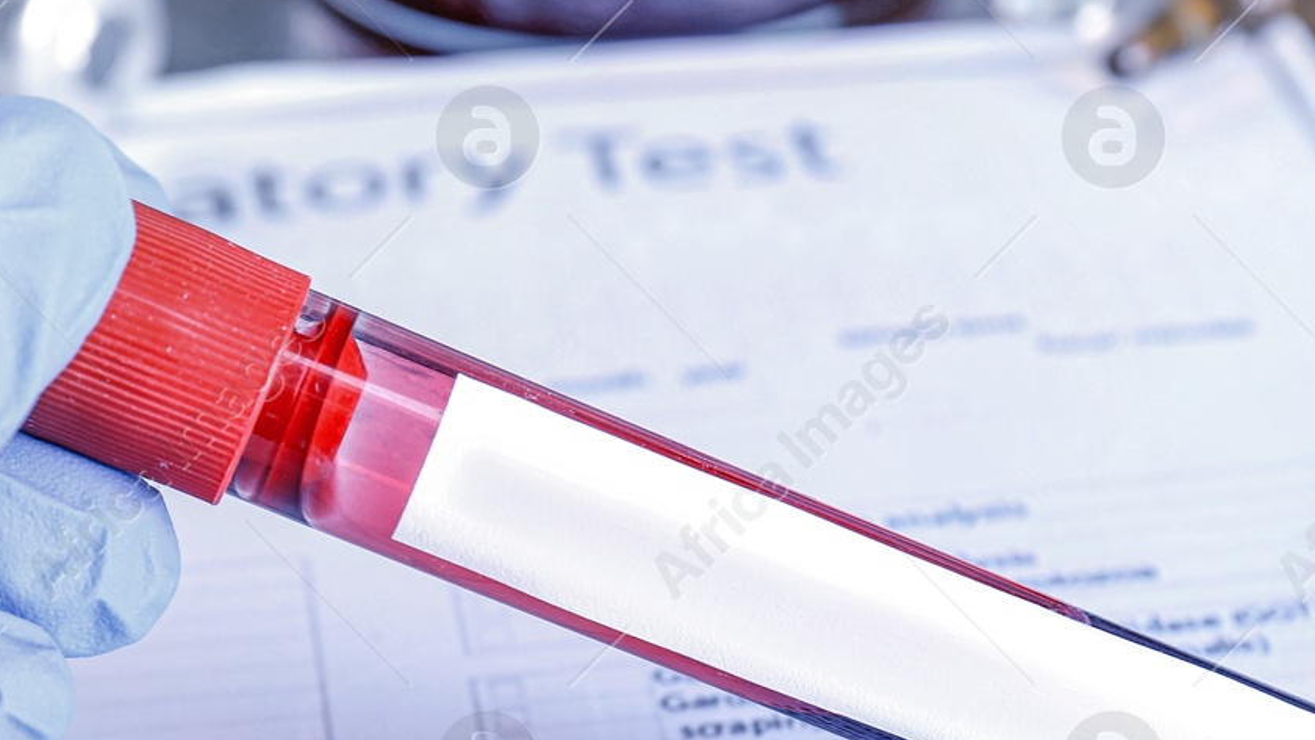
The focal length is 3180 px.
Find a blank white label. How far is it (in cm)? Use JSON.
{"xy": [890, 642], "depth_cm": 23.5}
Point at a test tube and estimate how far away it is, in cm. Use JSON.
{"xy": [751, 585], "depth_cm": 23.5}
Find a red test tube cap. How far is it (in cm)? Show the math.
Pixel: (175, 359)
Edge pixels: (113, 466), (240, 247)
Span in the image = √((240 − 113)² + (466 − 247)²) = 253 px
Actual span ≈ 1.9 cm
Depth = focal length × actual span / span in the image = 3180 × 1.9 / 253 = 23.9 cm
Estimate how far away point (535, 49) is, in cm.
33.5
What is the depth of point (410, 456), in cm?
23.7
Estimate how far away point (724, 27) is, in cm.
33.9
